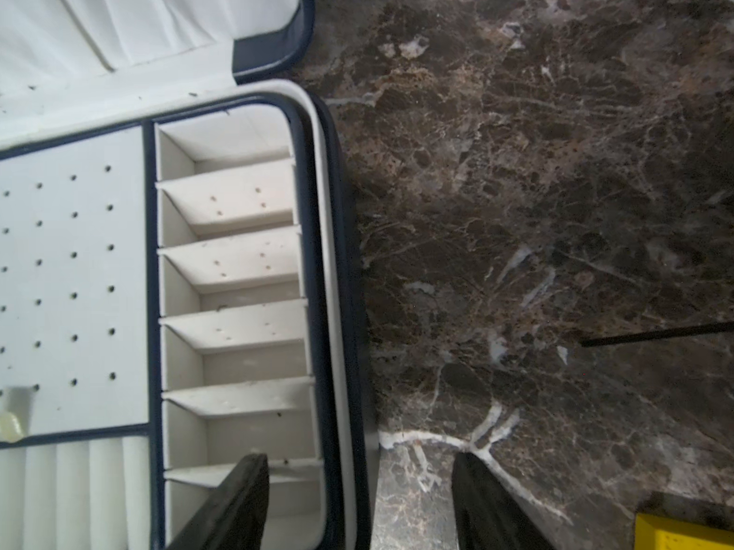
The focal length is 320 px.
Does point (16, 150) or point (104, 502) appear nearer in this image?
point (104, 502)

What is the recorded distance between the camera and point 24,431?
0.102 m

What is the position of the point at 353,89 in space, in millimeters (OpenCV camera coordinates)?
(-8, -102, 189)

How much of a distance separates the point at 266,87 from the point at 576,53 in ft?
0.563

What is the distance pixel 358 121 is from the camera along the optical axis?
0.186 metres

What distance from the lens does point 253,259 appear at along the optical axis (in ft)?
0.362

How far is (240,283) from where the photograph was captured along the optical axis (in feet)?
0.381

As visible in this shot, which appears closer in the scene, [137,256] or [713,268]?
[137,256]

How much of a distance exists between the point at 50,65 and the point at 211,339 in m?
0.114

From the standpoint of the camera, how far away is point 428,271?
0.553 ft

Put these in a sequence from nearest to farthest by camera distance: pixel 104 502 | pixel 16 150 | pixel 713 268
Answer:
pixel 104 502
pixel 16 150
pixel 713 268

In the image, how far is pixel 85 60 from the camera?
0.115 metres

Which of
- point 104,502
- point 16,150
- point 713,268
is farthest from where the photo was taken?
point 713,268

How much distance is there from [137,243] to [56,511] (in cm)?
8.7

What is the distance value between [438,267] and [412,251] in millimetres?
16

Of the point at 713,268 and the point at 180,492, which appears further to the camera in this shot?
the point at 713,268

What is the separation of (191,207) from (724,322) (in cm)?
23.8

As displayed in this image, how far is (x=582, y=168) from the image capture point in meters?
0.170

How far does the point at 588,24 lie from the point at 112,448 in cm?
28.7

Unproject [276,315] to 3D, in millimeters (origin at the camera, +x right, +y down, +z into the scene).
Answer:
(-30, 12, 101)

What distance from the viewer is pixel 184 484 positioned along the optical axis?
9.8cm

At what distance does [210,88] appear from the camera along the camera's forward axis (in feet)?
0.385

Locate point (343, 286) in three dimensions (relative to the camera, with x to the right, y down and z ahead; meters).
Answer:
(-0.008, 0.004, 0.104)
